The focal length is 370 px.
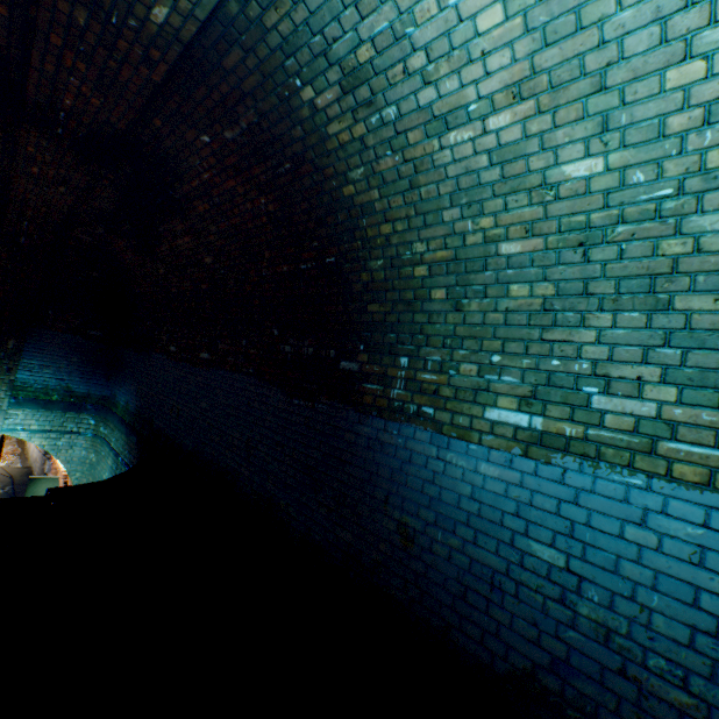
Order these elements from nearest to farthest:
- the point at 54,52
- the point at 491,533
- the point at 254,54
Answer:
the point at 491,533 → the point at 254,54 → the point at 54,52

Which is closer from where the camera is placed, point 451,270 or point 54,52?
point 451,270

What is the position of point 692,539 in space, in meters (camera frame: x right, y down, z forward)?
(1.58, 0.86, 1.76)

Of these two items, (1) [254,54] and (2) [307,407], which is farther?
(2) [307,407]

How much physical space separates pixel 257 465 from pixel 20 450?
23.3 m

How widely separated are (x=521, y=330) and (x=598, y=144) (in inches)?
42.4

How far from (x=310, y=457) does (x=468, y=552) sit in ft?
5.96

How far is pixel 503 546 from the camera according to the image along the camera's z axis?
2.36m

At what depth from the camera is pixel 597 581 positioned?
1.99 meters

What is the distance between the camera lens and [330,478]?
3.54 m

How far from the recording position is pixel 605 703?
188 cm

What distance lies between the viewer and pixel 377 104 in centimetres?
257

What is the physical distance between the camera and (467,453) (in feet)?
8.61

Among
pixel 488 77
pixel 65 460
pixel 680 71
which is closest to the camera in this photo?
pixel 680 71

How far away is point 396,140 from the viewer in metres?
2.65

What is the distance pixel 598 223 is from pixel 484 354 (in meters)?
1.01

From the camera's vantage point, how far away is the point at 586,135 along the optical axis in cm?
195

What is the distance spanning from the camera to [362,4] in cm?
216

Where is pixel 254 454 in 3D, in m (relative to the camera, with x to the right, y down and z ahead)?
(-1.28, 1.16, 4.53)

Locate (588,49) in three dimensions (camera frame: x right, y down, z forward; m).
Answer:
(1.09, -1.48, 1.77)

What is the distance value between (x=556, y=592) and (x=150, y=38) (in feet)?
15.1

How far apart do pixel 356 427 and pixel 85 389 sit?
30.4 ft

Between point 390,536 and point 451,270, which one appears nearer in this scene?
point 451,270
